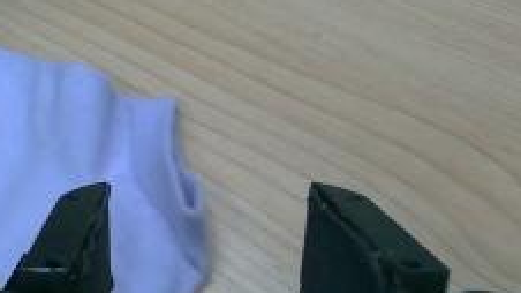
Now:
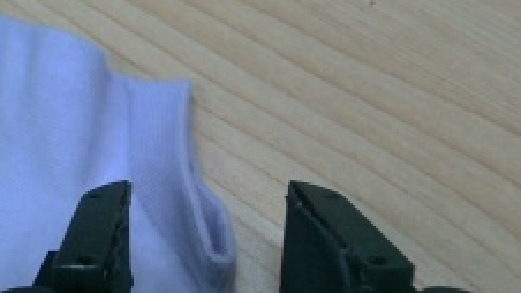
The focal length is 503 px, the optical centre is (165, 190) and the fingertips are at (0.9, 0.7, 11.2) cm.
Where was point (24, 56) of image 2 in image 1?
[52, 85]
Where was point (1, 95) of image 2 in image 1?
[35, 114]
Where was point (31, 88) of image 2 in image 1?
[57, 107]
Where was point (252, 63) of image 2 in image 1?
[225, 83]
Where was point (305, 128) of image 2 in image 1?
[266, 128]
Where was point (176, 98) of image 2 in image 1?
[165, 109]
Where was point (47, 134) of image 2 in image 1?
[69, 138]
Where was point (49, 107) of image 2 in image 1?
[70, 119]
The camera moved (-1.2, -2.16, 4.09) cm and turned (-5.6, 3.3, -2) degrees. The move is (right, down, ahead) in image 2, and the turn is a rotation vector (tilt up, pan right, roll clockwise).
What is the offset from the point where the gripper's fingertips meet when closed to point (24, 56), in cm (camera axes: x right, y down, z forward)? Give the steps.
In image 1: (52, 85)
Lens distortion: small
Corrected for the turn = (52, 85) rotated by (5.6, -3.3, 2) degrees = (22, 26)
Shift in y = 26 - 56 = -30 px
Pixels from centre = 26 - 190 = -164 px
Depth = (focal length · move down - pixels from centre · move ahead) / shift = (503 · (-2.16) - (-164) · 4.09) / (-30) = (-1086.48 - (-670.76)) / (-30) = -415.72 / (-30) = 13.9 cm
Right of the camera = (x - centre x) · depth / focal length = (24 - 165) · 13.9 / 503 = -3.9 cm
Down from the camera = (y - centre y) · depth / focal length = (56 - 190) · 13.9 / 503 = -3.7 cm
From the fingertips = (right, down, depth) - fingertips = (-3.9, -3.7, 13.9) - (0.9, 0.7, 11.2) = (-4.8, -4.4, 2.7) cm
If I closed now, would that point be between the fingertips? no
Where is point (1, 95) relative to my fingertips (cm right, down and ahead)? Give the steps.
In image 1: (35, 114)
Lens distortion: small
Corrected for the turn = (35, 114) rotated by (5.6, -3.3, 2) degrees = (4, 56)
Shift in y = 56 - 95 = -39 px
Pixels from centre = 56 - 190 = -134 px
Depth = (focal length · move down - pixels from centre · move ahead) / shift = (503 · (-2.16) - (-134) · 4.09) / (-39) = (-1086.48 - (-548.06)) / (-39) = -538.42 / (-39) = 13.8 cm
Right of the camera = (x - centre x) · depth / focal length = (1 - 165) · 13.8 / 503 = -4.5 cm
Down from the camera = (y - centre y) · depth / focal length = (95 - 190) · 13.8 / 503 = -2.6 cm
From the fingertips = (right, down, depth) - fingertips = (-4.5, -2.6, 13.8) - (0.9, 0.7, 11.2) = (-5.4, -3.3, 2.6) cm
If I closed now, would that point be between the fingertips? no
